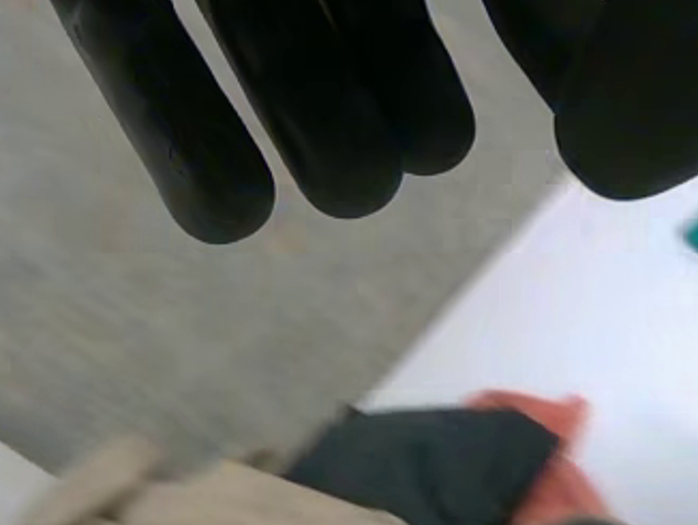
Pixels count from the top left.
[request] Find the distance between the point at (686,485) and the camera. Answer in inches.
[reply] ~13.9 inches
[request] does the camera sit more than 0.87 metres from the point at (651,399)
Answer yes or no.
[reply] no
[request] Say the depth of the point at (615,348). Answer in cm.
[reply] ~46.7 centimetres
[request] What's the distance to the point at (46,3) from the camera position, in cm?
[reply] ~63.2 centimetres
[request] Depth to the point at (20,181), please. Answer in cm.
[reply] ~65.8 centimetres
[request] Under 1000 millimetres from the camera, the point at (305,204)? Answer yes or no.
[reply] yes
